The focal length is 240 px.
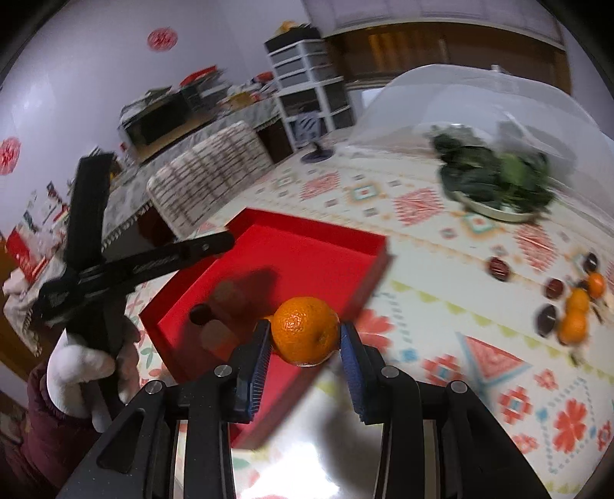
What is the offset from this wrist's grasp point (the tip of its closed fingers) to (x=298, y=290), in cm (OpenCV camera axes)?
(-0.6, -0.9, 12.5)

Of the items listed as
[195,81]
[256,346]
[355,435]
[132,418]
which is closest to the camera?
[132,418]

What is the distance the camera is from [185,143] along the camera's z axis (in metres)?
1.03

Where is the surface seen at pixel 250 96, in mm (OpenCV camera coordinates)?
(-351, -1120, 1250)

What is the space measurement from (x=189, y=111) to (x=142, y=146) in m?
0.34

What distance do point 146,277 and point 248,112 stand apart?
1.49 m

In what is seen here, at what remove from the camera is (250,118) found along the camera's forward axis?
125.9cm

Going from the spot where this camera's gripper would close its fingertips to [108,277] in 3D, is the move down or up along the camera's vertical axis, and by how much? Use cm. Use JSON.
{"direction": "up", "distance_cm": 2.9}

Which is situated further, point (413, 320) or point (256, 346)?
point (413, 320)

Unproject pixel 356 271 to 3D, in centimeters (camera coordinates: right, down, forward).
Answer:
(5.7, 0.7, 24.8)

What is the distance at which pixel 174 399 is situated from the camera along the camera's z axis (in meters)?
0.06

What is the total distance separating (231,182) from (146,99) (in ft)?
3.08

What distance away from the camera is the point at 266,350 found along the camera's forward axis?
0.10 m

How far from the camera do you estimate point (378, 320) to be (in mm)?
205

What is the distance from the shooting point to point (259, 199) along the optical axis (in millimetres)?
444

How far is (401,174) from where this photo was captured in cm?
36.4

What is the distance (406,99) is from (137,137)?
122.3 cm

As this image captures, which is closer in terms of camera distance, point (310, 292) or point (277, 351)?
point (277, 351)

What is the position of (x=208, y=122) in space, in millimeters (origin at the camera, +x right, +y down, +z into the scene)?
(-562, -850, 1134)

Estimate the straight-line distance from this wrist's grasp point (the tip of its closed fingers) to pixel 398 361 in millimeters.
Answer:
99

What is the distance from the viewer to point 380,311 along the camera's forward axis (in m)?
0.21

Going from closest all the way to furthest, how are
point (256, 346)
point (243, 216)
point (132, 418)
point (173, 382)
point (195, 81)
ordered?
point (132, 418)
point (256, 346)
point (173, 382)
point (243, 216)
point (195, 81)

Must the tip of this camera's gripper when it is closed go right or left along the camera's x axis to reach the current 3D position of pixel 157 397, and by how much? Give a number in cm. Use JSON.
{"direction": "left", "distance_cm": 4.9}

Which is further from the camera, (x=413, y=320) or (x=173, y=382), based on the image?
(x=173, y=382)

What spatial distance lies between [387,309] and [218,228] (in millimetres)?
332

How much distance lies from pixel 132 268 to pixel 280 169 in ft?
1.54

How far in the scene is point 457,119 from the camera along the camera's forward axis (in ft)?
1.16
